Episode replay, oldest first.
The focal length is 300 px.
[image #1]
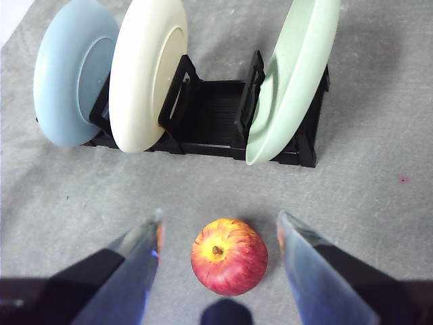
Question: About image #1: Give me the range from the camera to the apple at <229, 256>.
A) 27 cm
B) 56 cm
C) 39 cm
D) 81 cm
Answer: A

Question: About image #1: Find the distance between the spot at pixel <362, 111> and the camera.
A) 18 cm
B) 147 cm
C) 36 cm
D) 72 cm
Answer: C

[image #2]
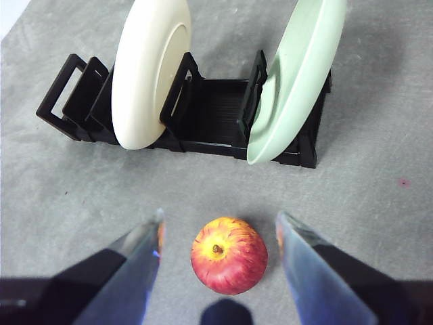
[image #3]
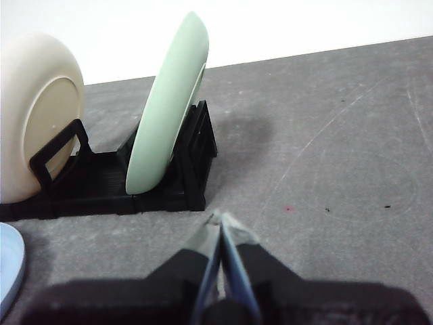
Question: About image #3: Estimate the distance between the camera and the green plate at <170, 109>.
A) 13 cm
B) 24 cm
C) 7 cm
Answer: B

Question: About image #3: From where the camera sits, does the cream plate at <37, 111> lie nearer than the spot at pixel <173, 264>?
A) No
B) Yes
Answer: A

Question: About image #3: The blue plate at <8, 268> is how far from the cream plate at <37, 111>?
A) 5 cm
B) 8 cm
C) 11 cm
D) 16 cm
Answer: D

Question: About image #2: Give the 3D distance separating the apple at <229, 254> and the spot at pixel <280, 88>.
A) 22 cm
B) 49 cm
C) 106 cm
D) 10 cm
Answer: A

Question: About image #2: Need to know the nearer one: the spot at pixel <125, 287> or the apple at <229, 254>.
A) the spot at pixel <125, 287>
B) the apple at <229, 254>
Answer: A

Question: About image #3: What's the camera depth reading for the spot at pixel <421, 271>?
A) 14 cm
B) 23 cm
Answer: B

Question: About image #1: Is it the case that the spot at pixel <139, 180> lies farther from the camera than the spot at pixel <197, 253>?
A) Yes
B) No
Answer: A

